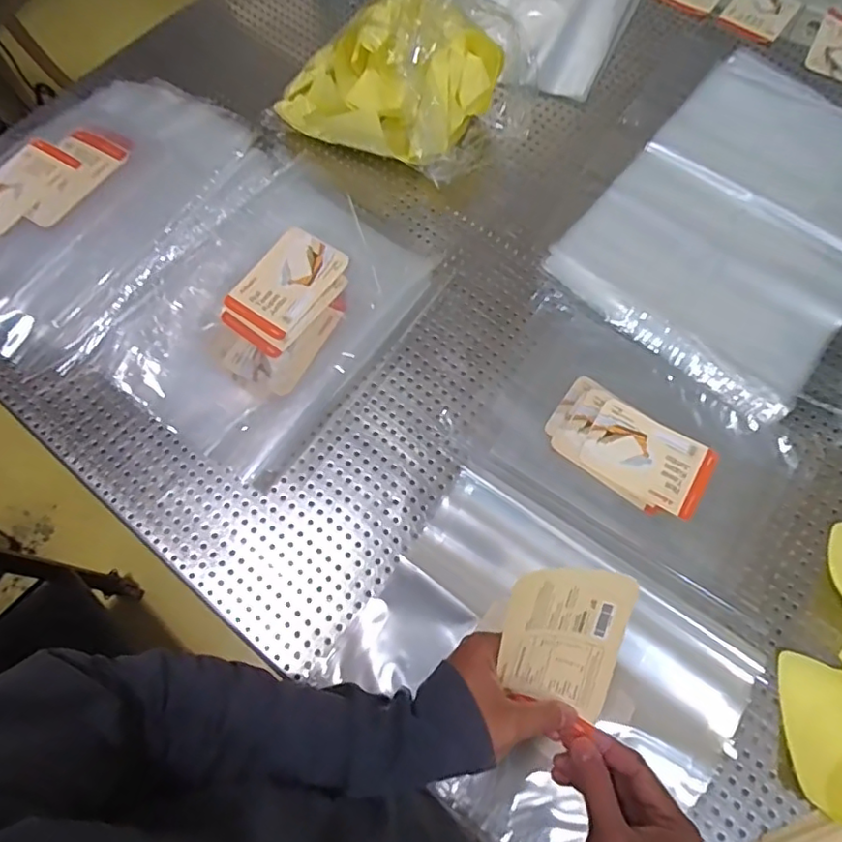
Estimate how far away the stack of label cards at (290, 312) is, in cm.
66.7
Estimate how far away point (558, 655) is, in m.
0.385
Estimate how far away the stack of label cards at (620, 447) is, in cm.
62.7
